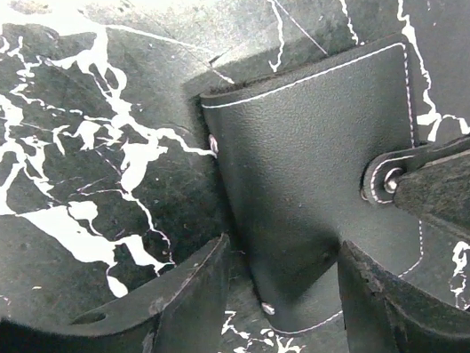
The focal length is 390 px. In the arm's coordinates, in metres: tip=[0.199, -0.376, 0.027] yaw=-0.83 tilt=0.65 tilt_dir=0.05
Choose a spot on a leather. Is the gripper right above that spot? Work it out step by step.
Leather: pixel (306, 124)
Going straight down, the gripper lands at: (281, 244)
Error right in the picture ≈ 0.006 m
Error up in the picture ≈ 0.047 m
Picture right, in the arm's axes = (cos(yaw), sin(yaw)) = (cos(-0.83), sin(-0.83)) = (0.675, -0.738)
Picture up, in the arm's axes = (-sin(yaw), cos(yaw)) = (0.738, 0.675)
Move = error right · picture right + error up · picture up = 0.006 · (0.675, -0.738) + 0.047 · (0.738, 0.675) = (0.039, 0.027) m
Target = tip + move = (0.199, -0.376) + (0.039, 0.027) = (0.238, -0.349) m
Distance to move = √(0.039² + 0.027²) = 0.047 m
Lined up (within 0.02 m)? 0.047 ≥ 0.02, so no
